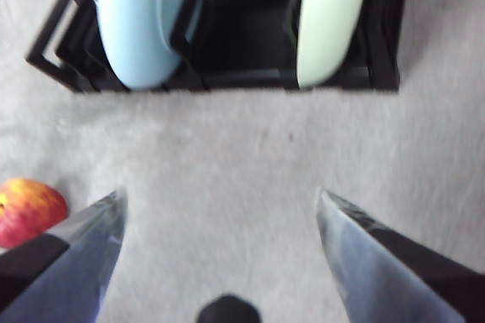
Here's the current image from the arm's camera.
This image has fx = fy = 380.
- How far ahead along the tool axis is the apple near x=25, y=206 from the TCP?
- About 19.8 cm along the axis.
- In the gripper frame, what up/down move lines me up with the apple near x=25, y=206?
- Move the gripper 13.3 cm down.
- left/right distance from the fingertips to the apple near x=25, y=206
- 18.9 cm left.
